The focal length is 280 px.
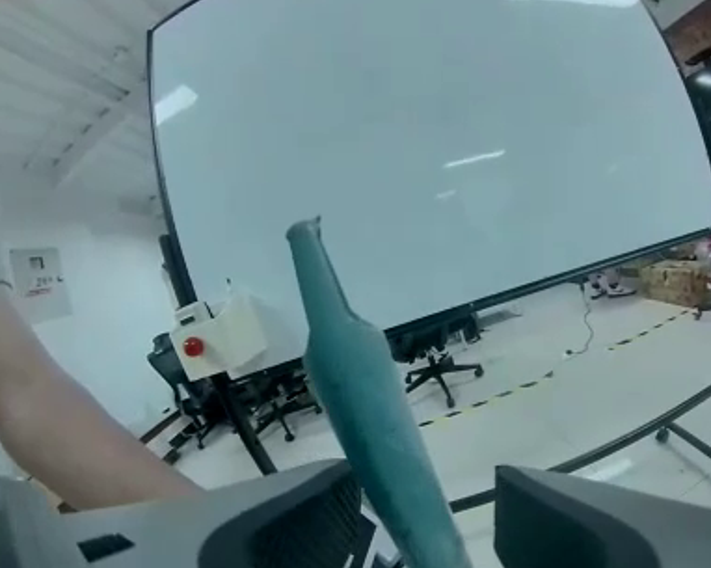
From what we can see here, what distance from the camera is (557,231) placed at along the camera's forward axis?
0.396m

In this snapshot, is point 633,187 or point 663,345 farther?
point 663,345

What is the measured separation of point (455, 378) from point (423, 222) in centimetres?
176.8

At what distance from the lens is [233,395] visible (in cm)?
49.7

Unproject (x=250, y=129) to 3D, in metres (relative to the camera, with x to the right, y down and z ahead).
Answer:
(-0.184, -0.259, 0.462)

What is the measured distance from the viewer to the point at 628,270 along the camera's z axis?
6.659 feet

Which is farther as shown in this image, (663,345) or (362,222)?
(663,345)

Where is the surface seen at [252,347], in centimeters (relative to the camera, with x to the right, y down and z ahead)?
(-16.3, 9.4, 43.5)

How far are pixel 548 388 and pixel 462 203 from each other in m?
1.419

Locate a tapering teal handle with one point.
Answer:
(369, 416)

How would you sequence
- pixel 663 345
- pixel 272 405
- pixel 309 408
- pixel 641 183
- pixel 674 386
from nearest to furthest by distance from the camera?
pixel 641 183 < pixel 674 386 < pixel 663 345 < pixel 272 405 < pixel 309 408

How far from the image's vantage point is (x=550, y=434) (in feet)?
3.022

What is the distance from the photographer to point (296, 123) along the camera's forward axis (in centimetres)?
45.0

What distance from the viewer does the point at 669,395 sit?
68.9cm

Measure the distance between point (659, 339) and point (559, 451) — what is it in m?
1.171

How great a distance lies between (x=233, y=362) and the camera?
0.396m

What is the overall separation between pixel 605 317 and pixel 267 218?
8.342ft

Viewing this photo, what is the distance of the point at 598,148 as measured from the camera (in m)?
0.369
